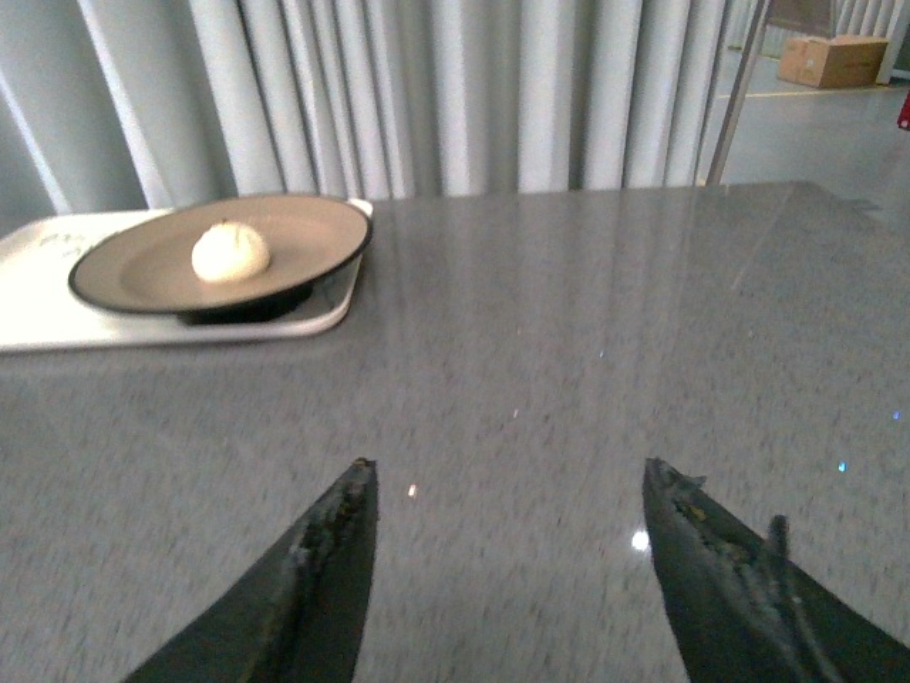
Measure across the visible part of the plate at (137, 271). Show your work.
Real span ≈ 22.2 cm
Edge pixels: (72, 289), (369, 225)
Apparent span = √((369 − 72)² + (289 − 225)²) = 304 px
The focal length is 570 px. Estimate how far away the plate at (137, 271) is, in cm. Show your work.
Depth = focal length × real span ÷ apparent span = 570 × 22.2 ÷ 304 = 41.6 cm
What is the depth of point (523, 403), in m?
0.35
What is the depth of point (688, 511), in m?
0.08
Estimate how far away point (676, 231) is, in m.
0.56
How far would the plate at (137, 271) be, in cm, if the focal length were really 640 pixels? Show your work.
Depth = focal length × real span ÷ apparent span = 640 × 22.2 ÷ 304 = 46.7 cm
